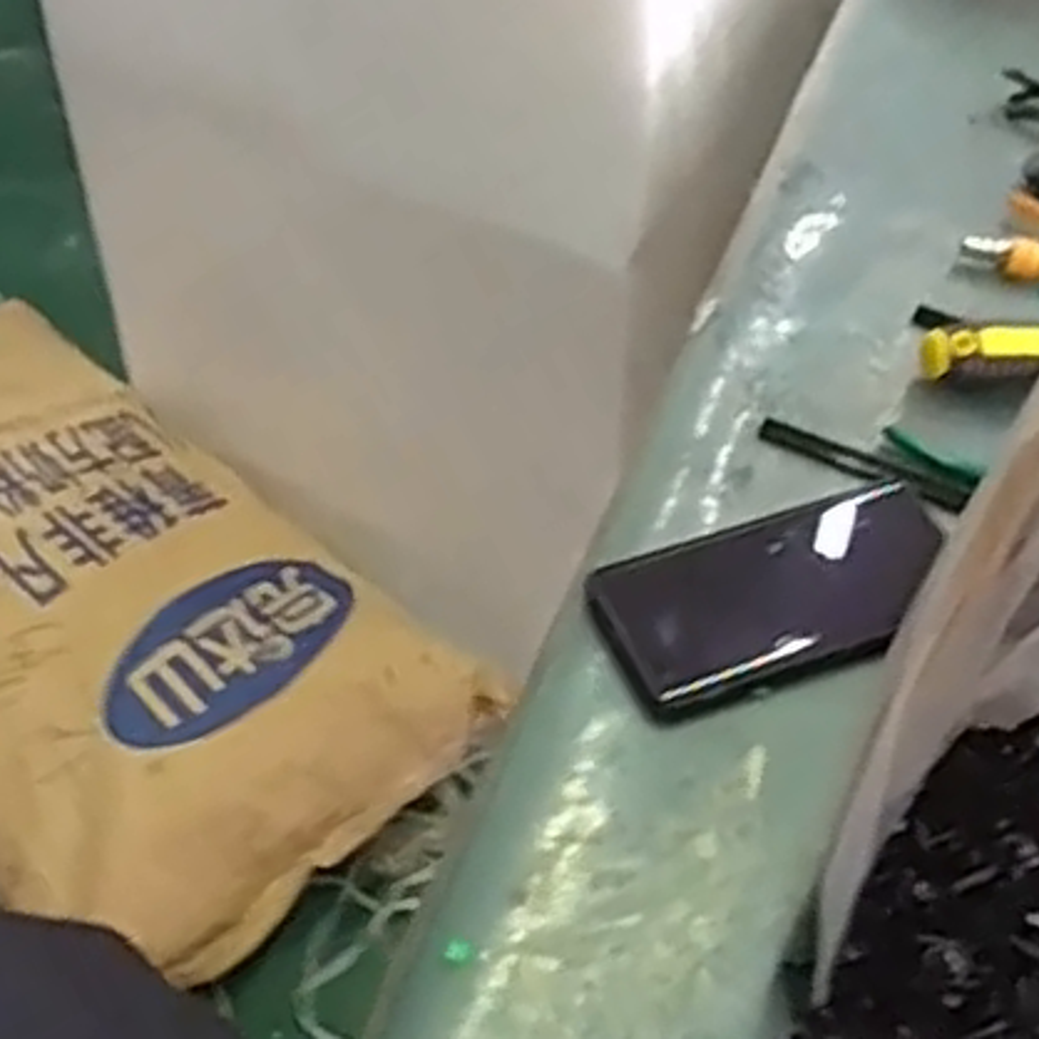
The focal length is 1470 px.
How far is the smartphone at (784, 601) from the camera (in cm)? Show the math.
Edges: (609, 650), (943, 539)
Physical size parallel to the image plane: about 15.1 cm
Apparent size = sqrt((943 - 609)^2 + (650 - 539)^2) = 352 px
Depth = focal length * physical size / apparent size = 1470 * 15.1 / 352 = 63.1 cm
